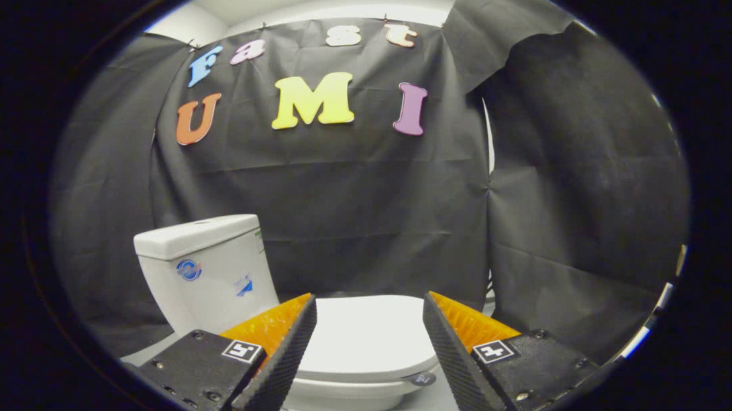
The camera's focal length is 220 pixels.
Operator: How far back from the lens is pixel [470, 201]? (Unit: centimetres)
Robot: 92.2 centimeters
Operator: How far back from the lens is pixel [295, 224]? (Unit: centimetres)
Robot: 95.6 centimeters
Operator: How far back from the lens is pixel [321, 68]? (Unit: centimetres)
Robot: 84.7 centimeters
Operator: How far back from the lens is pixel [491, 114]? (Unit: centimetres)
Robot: 75.1 centimeters
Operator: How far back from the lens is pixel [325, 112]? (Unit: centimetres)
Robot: 88.7 centimeters
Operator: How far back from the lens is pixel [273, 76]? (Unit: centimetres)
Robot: 83.1 centimeters
